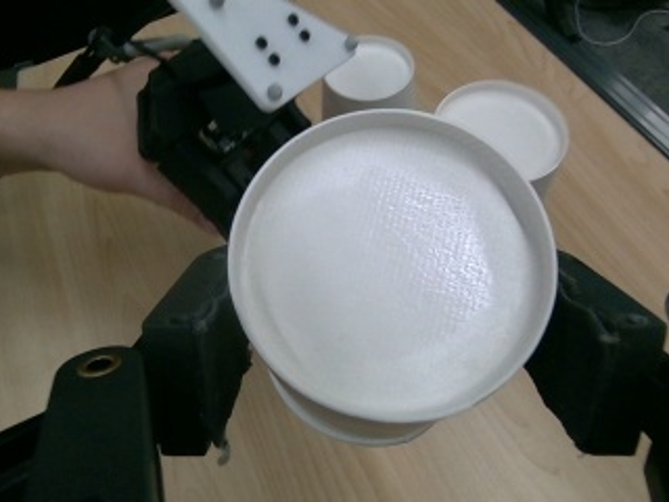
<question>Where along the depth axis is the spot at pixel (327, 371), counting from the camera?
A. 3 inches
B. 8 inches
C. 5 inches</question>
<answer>A.</answer>
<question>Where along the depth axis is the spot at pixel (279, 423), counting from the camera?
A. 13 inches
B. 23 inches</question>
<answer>A.</answer>
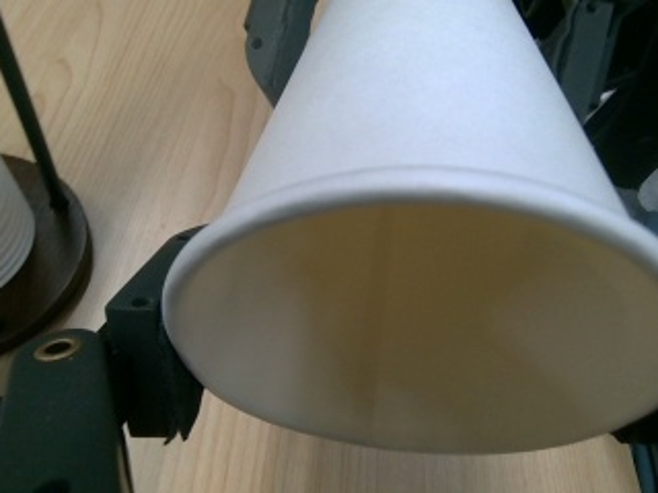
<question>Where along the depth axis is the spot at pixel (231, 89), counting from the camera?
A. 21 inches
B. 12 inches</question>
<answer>B.</answer>
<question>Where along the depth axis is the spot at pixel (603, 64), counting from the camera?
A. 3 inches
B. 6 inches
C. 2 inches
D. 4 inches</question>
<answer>D.</answer>
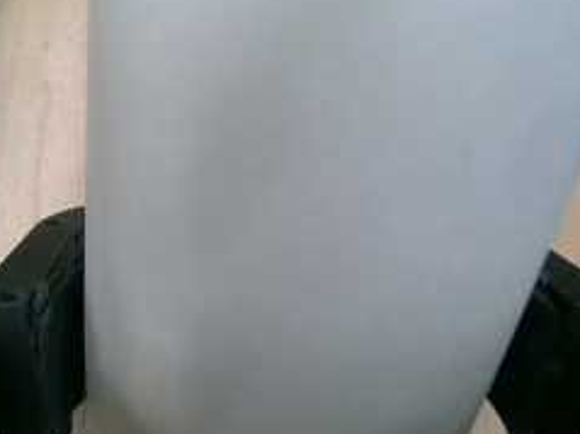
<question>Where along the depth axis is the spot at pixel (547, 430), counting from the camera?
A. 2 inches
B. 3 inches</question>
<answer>B.</answer>
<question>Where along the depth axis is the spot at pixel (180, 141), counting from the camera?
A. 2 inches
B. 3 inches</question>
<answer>A.</answer>
